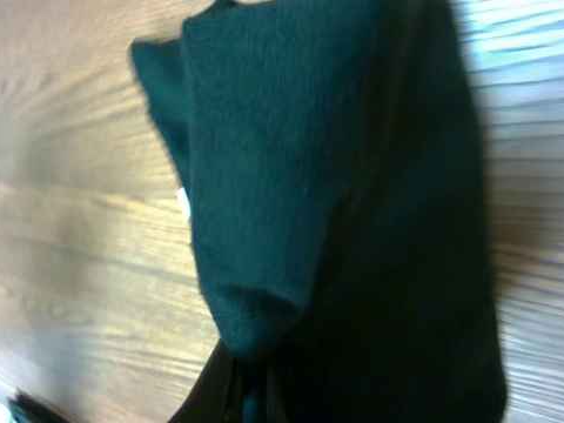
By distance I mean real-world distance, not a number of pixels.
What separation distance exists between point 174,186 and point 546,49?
27.1cm

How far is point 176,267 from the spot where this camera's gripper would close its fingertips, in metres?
0.282

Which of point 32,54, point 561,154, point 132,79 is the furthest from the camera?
point 32,54

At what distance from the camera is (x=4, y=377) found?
628 mm

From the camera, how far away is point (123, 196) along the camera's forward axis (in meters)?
0.365

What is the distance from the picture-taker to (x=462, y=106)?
0.714ft

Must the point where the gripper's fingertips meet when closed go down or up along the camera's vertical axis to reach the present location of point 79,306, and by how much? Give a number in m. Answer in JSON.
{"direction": "down", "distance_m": 0.083}

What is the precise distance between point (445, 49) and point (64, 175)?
1.240 feet

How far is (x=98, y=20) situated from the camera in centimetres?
31.9

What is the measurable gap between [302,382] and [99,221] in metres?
0.383

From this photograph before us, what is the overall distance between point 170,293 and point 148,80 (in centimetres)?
20.2

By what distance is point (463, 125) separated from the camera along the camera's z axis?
219mm

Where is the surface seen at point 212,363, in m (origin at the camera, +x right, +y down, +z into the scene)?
(-0.013, 0.029, 0.071)

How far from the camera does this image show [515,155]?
8.57 inches

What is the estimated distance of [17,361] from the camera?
23.03 inches

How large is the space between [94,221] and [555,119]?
1.301ft

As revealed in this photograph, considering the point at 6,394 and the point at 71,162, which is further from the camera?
the point at 6,394

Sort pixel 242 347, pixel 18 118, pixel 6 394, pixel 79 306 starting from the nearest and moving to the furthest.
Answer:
pixel 242 347
pixel 18 118
pixel 79 306
pixel 6 394

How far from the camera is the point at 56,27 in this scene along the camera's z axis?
0.343 meters

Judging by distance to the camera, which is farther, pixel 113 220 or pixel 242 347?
pixel 113 220

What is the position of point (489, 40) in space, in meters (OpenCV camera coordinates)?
(0.109, -0.091, 0.208)

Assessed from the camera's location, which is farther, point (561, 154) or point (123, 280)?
point (123, 280)

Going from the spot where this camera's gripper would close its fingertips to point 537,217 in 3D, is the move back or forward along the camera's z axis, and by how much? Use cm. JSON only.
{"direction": "forward", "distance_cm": 12.7}

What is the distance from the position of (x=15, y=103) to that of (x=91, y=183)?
137 mm

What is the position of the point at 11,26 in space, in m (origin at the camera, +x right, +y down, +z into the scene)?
(-0.280, -0.192, 0.370)

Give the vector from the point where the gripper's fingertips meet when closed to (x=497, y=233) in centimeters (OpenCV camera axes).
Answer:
(13.3, -2.2, 13.8)

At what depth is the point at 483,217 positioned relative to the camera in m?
0.231
